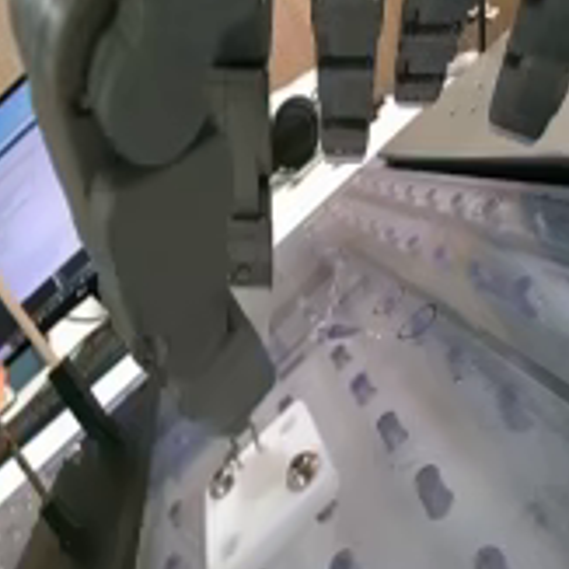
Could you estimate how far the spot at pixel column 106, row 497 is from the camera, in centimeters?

about 21.4 centimeters

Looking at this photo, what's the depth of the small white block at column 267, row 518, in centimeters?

about 13.1 centimeters

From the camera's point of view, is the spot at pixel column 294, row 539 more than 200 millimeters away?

no

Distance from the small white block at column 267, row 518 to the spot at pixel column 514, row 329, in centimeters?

about 7.8 centimeters

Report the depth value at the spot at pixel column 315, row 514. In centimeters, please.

about 12.9 centimeters

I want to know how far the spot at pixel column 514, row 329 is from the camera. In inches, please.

about 5.0 inches

